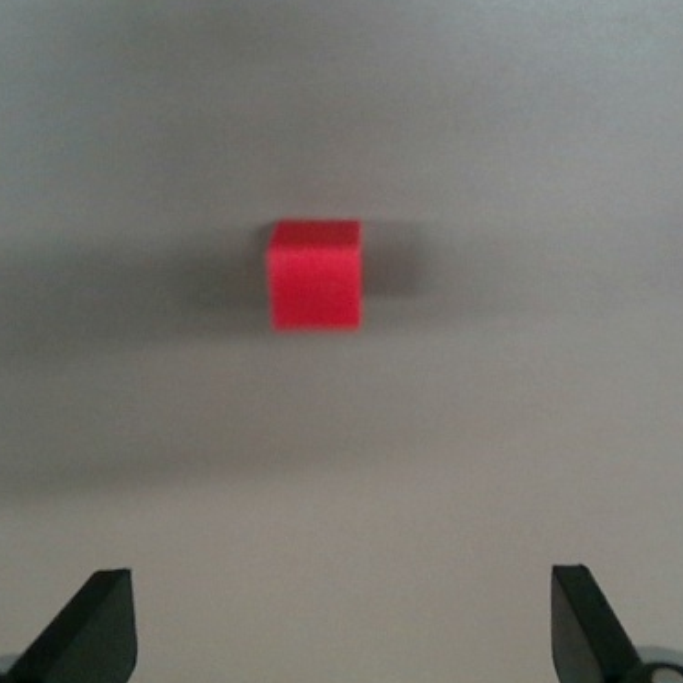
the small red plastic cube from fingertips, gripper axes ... 0.016 m to the left, 0.072 m up and 0.114 m forward
